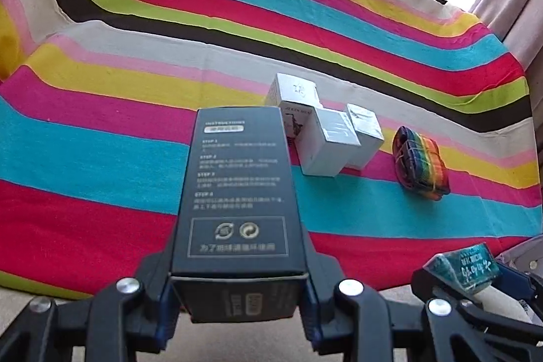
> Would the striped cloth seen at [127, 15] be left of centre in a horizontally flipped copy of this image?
no
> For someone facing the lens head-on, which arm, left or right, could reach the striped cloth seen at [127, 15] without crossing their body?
right
